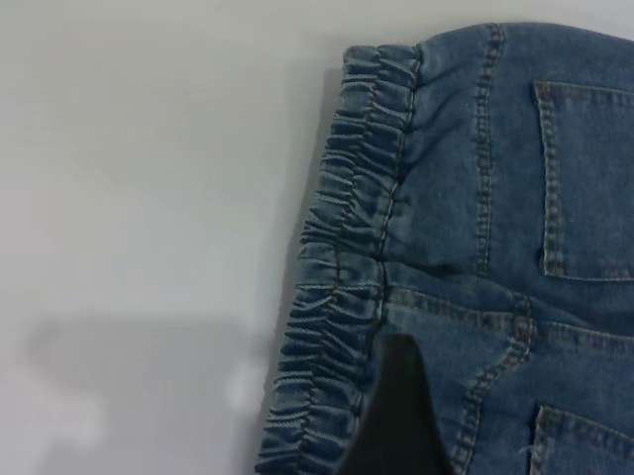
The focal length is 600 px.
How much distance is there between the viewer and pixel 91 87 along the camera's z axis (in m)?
0.293

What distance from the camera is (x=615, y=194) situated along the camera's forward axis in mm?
361

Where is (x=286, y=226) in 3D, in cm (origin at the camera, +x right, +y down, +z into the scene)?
(-1.9, -1.0, 30.5)

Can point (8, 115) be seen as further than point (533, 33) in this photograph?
No

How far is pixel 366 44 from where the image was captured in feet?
1.120

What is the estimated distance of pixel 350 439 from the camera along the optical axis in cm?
27.4

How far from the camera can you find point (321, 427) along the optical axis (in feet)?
0.895

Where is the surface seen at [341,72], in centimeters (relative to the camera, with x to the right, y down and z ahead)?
(1.0, -9.5, 33.3)

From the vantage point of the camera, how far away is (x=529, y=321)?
29.0cm

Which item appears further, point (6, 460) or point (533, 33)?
point (533, 33)

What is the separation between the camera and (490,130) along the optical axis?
0.338 m

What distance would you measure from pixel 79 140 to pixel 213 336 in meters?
0.112

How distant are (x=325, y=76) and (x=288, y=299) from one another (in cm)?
12.4

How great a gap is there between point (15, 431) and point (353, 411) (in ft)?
0.470

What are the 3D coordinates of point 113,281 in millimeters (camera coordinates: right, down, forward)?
(-95, 17, 277)

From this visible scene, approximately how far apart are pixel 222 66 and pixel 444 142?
0.403 feet

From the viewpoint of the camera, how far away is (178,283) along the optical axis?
28.5 centimetres

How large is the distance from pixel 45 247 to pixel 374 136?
0.163 metres

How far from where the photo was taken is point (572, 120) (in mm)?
359

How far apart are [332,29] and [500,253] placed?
154 mm
